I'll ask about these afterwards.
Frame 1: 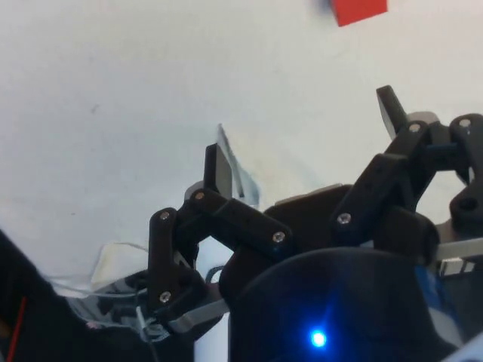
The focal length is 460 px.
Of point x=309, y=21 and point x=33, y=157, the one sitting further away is point x=33, y=157.
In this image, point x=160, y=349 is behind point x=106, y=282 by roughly 145 mm.
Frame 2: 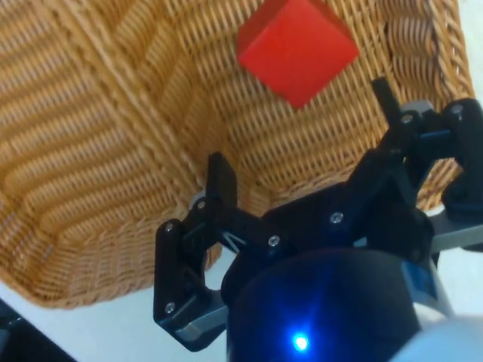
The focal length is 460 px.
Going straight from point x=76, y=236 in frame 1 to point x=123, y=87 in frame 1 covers 317 mm.
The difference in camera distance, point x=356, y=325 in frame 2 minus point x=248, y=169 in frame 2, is -271 mm.
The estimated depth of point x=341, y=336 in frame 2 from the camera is 101 mm.
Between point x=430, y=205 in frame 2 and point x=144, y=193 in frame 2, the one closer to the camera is point x=430, y=205 in frame 2.
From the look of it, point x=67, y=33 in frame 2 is 259 mm from the camera.
